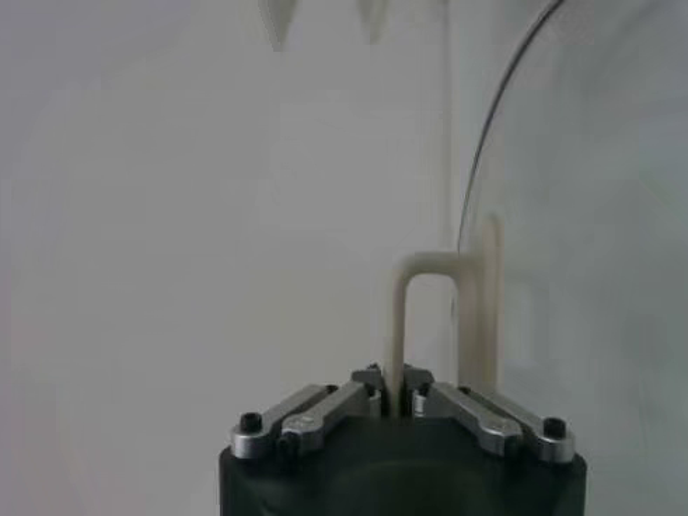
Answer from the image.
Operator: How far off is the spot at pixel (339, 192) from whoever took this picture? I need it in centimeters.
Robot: 56.5 cm
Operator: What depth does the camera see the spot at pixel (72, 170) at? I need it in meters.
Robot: 0.553 m
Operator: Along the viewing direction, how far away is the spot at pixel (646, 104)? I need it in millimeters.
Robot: 221 mm
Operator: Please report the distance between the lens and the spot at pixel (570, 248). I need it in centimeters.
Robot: 29.5 cm
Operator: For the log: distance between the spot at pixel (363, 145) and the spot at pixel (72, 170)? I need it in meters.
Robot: 0.342 m
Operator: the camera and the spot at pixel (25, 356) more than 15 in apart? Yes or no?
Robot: yes
